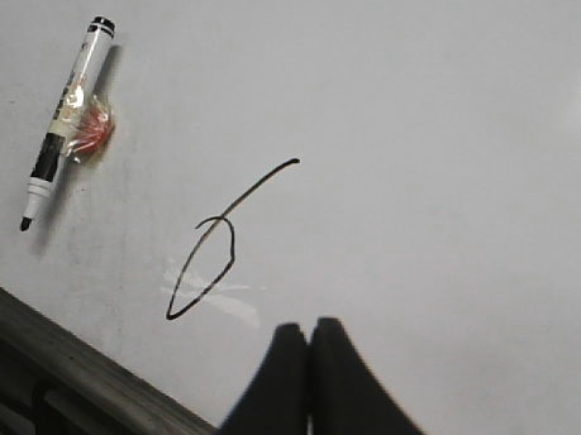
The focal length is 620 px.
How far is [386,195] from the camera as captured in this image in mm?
288

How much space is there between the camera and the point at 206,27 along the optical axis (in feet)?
1.26

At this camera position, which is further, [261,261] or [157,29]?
[157,29]

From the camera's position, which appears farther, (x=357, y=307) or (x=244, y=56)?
(x=244, y=56)

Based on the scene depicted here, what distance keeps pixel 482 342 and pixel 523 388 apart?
0.074 ft

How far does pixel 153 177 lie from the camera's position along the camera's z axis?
360mm

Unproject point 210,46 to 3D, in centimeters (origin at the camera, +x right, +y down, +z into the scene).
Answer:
(-4.8, -10.4, 37.5)

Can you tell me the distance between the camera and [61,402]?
0.38 meters

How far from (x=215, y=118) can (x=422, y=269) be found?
0.15 m

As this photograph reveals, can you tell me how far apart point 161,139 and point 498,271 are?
20.8 centimetres

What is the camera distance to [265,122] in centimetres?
33.5

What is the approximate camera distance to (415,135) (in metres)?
0.29

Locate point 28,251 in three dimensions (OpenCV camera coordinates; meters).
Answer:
(-0.161, 0.020, 0.390)

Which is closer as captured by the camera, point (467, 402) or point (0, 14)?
point (467, 402)

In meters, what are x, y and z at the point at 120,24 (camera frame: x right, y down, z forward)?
(-0.115, -0.131, 0.423)

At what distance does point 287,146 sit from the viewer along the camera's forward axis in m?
0.32

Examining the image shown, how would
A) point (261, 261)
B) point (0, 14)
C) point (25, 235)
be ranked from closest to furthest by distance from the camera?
point (261, 261)
point (25, 235)
point (0, 14)

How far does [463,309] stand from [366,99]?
116mm

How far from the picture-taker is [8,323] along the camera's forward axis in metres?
0.37

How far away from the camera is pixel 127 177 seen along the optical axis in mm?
370

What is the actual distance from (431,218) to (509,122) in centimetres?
5.5

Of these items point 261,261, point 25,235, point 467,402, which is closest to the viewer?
point 467,402

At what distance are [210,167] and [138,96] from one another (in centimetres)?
8.3
